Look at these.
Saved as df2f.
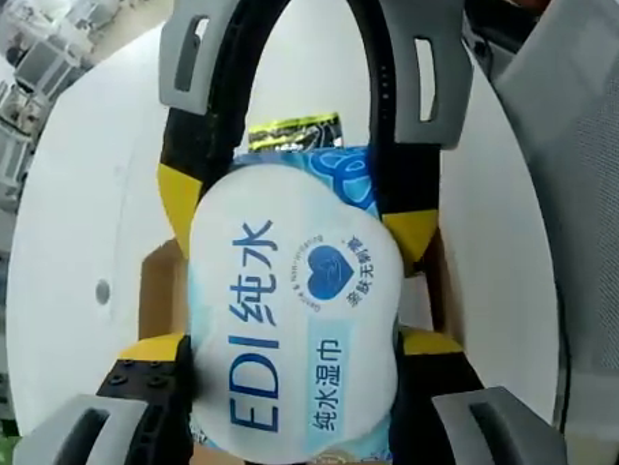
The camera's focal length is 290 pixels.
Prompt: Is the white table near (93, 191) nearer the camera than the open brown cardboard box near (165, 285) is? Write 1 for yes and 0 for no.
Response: 0

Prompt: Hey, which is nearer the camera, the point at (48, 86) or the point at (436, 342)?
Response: point at (436, 342)

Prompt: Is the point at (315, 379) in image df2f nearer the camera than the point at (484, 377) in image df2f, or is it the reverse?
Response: point at (315, 379) in image df2f

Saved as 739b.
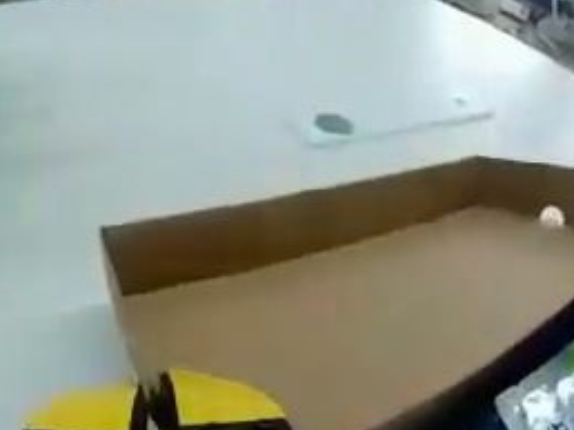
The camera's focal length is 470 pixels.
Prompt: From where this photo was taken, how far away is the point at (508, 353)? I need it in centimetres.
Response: 17.5

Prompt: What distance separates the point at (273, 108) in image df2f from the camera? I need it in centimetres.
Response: 36.2

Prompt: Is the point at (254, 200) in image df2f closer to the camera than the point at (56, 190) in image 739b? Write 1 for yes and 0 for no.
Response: 1

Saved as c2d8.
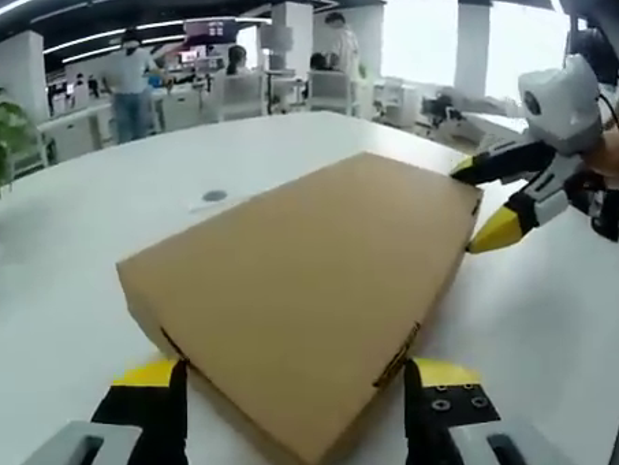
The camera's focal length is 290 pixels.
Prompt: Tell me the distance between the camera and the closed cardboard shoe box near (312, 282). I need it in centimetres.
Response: 14.3

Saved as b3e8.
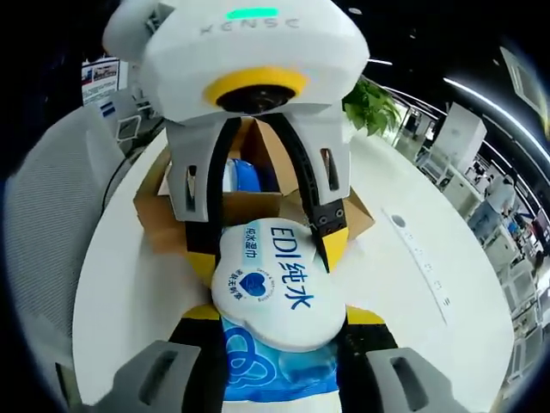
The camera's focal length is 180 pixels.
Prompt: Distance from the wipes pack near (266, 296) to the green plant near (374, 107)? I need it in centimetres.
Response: 64.8

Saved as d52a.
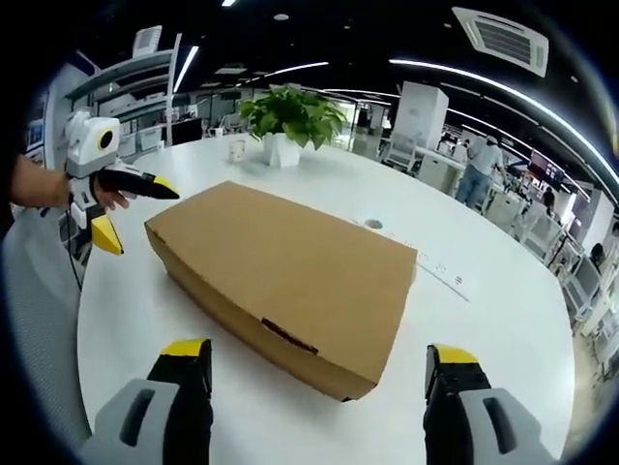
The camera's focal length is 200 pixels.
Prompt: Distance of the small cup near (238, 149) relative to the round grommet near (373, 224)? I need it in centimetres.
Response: 61.1

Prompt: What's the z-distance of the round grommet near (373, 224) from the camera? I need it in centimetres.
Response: 42.8

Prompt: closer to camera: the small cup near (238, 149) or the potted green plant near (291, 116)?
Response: potted green plant

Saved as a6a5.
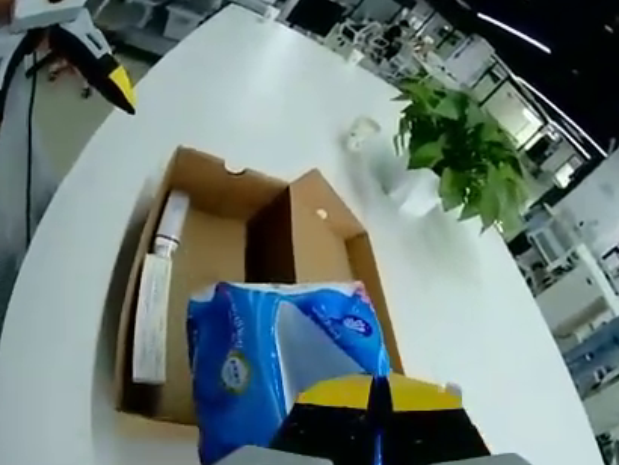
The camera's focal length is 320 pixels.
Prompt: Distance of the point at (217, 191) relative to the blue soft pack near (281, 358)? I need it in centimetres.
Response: 31.1

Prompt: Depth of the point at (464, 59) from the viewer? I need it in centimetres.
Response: 521.2

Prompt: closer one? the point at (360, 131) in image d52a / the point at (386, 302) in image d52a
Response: point at (386, 302) in image d52a

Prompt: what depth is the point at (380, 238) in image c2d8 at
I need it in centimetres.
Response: 17.7

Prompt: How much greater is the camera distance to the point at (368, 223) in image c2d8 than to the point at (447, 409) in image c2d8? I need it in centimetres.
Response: 12.1

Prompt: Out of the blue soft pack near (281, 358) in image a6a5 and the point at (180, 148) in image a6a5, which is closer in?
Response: blue soft pack near (281, 358) in image a6a5

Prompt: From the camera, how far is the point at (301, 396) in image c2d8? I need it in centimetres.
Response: 9.5

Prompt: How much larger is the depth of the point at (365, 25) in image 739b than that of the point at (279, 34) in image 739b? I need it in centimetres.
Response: 10.9

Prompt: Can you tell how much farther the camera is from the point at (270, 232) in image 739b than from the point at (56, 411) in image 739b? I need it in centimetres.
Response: 19.1

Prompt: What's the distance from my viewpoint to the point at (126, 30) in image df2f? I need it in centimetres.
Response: 233.0

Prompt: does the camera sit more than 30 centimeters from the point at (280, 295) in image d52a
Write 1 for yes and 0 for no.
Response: 0

